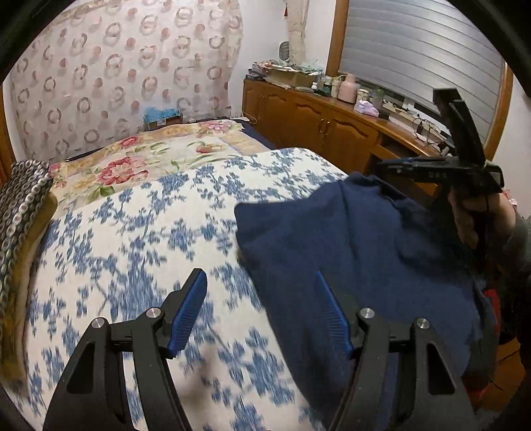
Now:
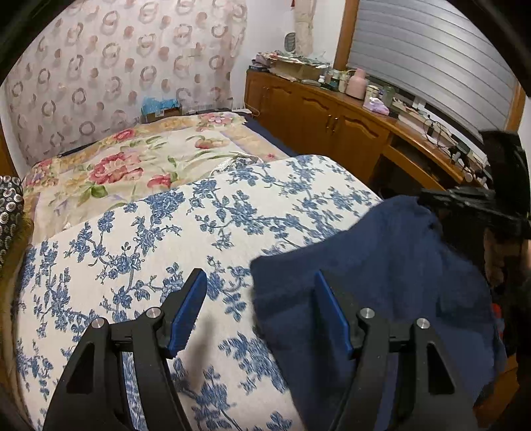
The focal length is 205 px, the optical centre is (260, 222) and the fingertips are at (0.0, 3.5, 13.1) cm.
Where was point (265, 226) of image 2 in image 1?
[251, 195]
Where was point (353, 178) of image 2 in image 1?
[329, 164]
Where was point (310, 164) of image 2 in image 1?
[292, 154]
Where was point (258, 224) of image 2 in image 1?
[245, 194]
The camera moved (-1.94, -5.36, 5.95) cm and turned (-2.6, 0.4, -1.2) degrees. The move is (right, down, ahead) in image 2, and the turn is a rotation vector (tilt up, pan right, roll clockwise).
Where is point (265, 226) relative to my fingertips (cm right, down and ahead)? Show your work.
Match in image 1: (251, 195)
Lens distortion: small
Corrected for the turn = (251, 195) rotated by (2.6, -0.4, 1.2) degrees = (250, 185)
Shift in y = 185 - 226 = -41 px
Pixels from centre = 185 - 222 = -37 px
Depth = (focal length * move down - pixels from centre * move ahead) / shift = (205 * (-5.36) - (-37) * 5.95) / (-41) = (-1098.8 - (-220.15)) / (-41) = -878.65 / (-41) = 21.4 cm
Right of the camera = (x - centre x) * depth / focal length = (265 - 260) * 21.4 / 205 = 0.5 cm
Down from the camera = (y - centre y) * depth / focal length = (226 - 222) * 21.4 / 205 = 0.4 cm
From the fingertips = (right, down, depth) - fingertips = (0.5, 0.4, 21.4) - (0.0, 3.5, 13.1) = (0.5, -3.1, 8.3) cm
Between the fingers? no
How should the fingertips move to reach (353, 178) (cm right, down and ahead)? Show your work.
Match in image 1: (329, 164)
Lens distortion: too large to triangulate
Estimated depth ~ 30.6 cm
Right of the camera ~ 15.3 cm
Down from the camera ~ -7.3 cm
From the fingertips = (right, down, depth) - fingertips = (15.3, -7.3, 30.6) - (0.0, 3.5, 13.1) = (15.3, -10.8, 17.5) cm
Between the fingers? no
